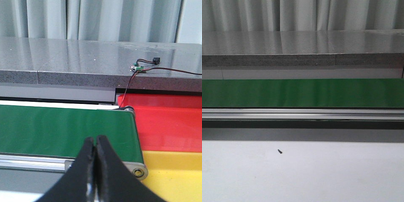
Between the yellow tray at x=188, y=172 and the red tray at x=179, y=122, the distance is 17.9 centimetres.
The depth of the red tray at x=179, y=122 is 52.9 centimetres.
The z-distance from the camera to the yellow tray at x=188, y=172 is 37.1 centimetres.
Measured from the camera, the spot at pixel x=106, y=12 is 105.3 centimetres away.
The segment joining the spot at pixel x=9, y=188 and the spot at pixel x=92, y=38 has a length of 92.2 centimetres.
